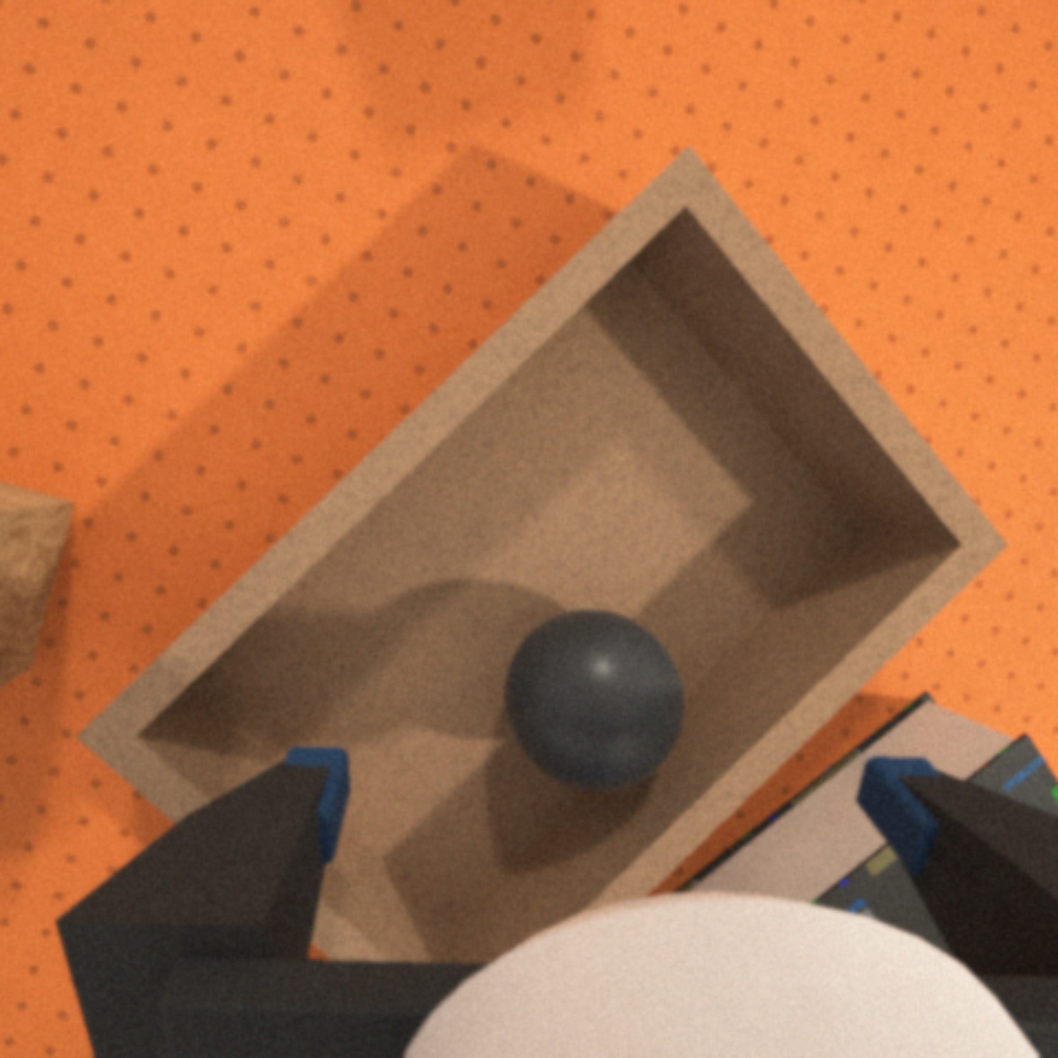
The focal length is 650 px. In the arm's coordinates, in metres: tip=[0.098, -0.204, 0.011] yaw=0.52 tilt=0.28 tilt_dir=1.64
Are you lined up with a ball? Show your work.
Ball: at (594, 699)
Spot straight below the gripper: (583, 747)
Gap right in the picture ≈ 0.001 m
Gap up in the picture ≈ 0.010 m
Picture right, in the arm's axes = (cos(yaw), sin(yaw)) = (cos(0.52), sin(0.52)) = (0.868, 0.497)
Picture up, in the arm's axes = (-sin(yaw), cos(yaw)) = (-0.497, 0.868)
Move = gap right * picture right + gap up * picture up = 0.001 * (0.868, 0.497) + 0.010 * (-0.497, 0.868) = (-0.004, 0.009) m
New position = tip + move = (0.098, -0.204) + (-0.004, 0.009) = (0.094, -0.195) m
Distance to move = sqrt((-0.004)^2 + 0.009^2) = 0.010 m
Lined up (within 0.02 m)? 0.010 < 0.02, so yes
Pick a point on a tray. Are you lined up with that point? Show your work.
Tray: at (545, 503)
Spot straight below the gripper: (583, 747)
Gap right in the picture ≈ 0.000 m
Gap up in the picture ≈ 0.046 m
Picture right, in the arm's axes = (cos(yaw), sin(yaw)) = (cos(0.52), sin(0.52)) = (0.868, 0.497)
Picture up, in the arm's axes = (-sin(yaw), cos(yaw)) = (-0.497, 0.868)
Move = gap right * picture right + gap up * picture up = 0.000 * (0.868, 0.497) + 0.046 * (-0.497, 0.868) = (-0.023, 0.040) m
New position = tip + move = (0.098, -0.204) + (-0.023, 0.040) = (0.075, -0.164) m
Distance to move = sqrt((-0.023)^2 + 0.040^2) = 0.046 m
Lined up (within 0.02 m)? 0.046 >= 0.02, so no
